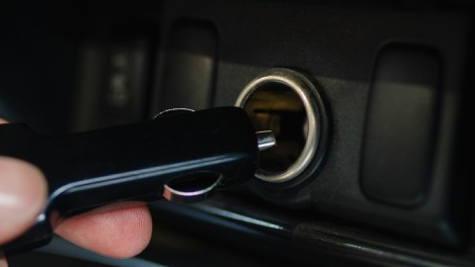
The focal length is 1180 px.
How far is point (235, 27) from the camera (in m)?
0.30
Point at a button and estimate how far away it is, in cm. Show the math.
Location: (400, 125)
Endpoints: (393, 204), (410, 46)
Apparent span = √((410 − 393)² + (204 − 46)²) = 159 px
True span ≈ 3.7 cm
Distance from the camera = focal length × true span ÷ apparent span = 1180 × 3.7 ÷ 159 = 27.5 cm
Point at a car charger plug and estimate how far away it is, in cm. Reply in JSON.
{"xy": [121, 163], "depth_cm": 26.0}
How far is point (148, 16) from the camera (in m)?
0.33
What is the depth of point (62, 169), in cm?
25.5
